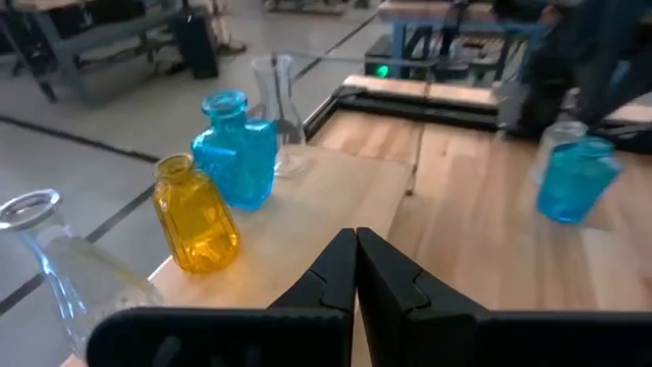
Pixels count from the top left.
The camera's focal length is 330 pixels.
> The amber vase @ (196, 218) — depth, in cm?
28.9
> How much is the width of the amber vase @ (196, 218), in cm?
5.6
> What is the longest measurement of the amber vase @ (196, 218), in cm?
11.5
